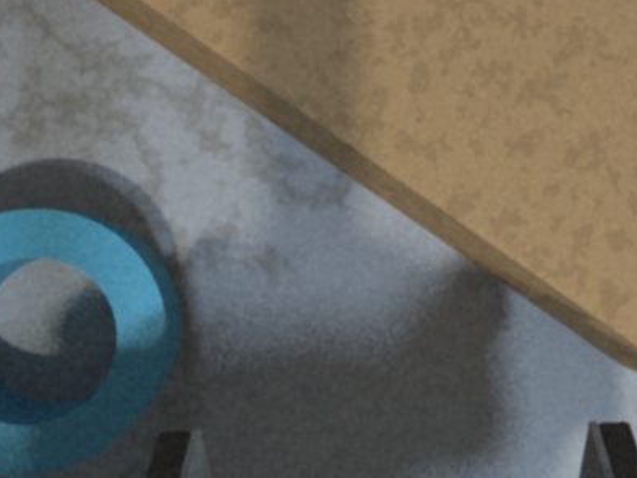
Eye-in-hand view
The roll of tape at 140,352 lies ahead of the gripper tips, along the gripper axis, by 3 cm.
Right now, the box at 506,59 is 7 cm from the gripper tips.
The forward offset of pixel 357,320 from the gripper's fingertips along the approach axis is 5 cm.
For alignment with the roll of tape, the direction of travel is left.
